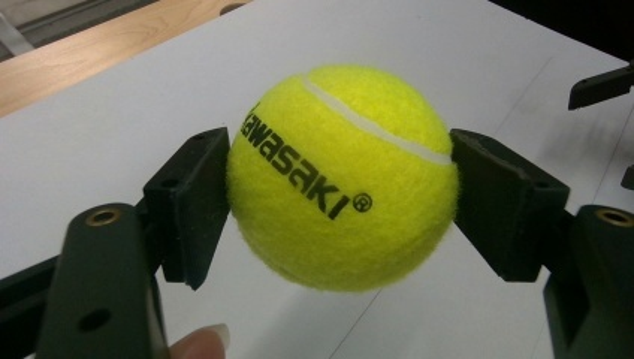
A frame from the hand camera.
the ball width across (m):
0.068
depth to the ball (m):
0.082
